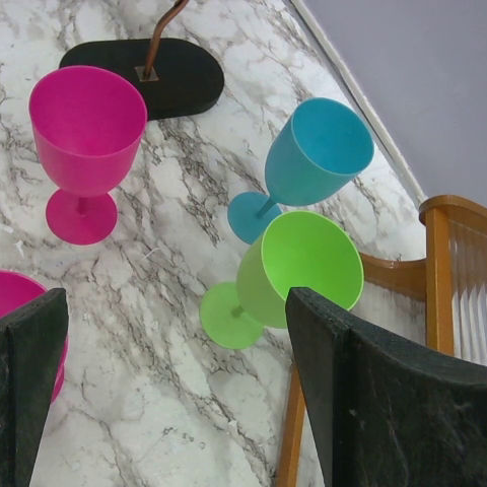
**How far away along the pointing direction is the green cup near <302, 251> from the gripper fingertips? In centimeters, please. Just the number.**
12.8

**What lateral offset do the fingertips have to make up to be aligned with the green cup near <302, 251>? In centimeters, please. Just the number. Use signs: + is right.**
9.9

